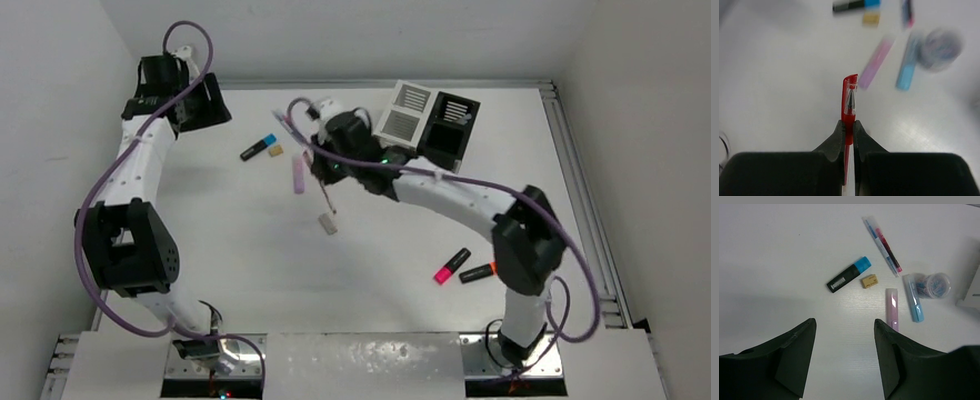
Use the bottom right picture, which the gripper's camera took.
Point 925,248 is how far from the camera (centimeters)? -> Close to 39.0cm.
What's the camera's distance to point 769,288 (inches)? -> Approximately 12.5in.
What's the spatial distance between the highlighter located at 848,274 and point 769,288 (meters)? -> It comes to 0.163m.
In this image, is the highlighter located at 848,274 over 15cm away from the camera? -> Yes.
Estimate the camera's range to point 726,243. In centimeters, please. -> The camera is 29.7cm from point 726,243.
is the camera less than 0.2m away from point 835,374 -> No.
